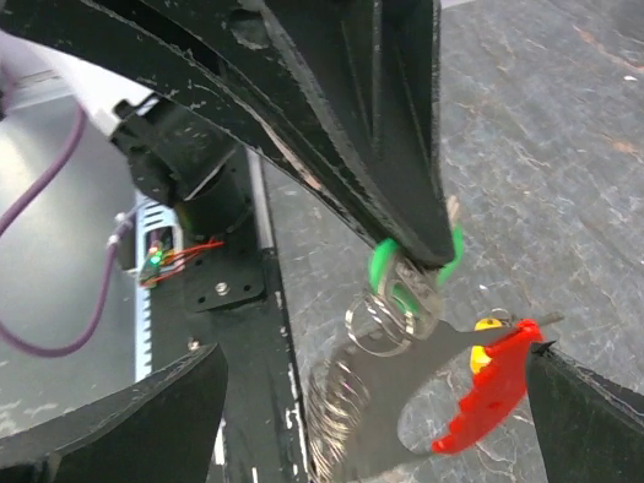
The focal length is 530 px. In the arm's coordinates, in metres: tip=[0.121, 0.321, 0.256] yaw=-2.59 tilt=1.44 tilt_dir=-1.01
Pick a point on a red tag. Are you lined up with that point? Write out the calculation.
Red tag: at (492, 399)
Where the gripper would land, going straight down: (375, 359)
Error right in the picture ≈ 0.038 m
Error up in the picture ≈ 0.013 m (measured parallel to the ground, though from here the point appears below the landing spot)
Picture right, in the arm's axes = (cos(yaw), sin(yaw)) = (cos(-2.59), sin(-2.59)) = (-0.852, -0.524)
Picture up, in the arm's axes = (-sin(yaw), cos(yaw)) = (0.524, -0.852)
Move = error right × picture right + error up × picture up = 0.038 × (-0.852, -0.524) + 0.013 × (0.524, -0.852) = (-0.026, -0.031) m
New position = tip + move = (0.121, 0.321) + (-0.026, -0.031) = (0.095, 0.290) m
Distance to move = √((-0.026)² + (-0.031)²) = 0.040 m
Lined up (within 0.02 m)? 0.040 ≥ 0.02, so no
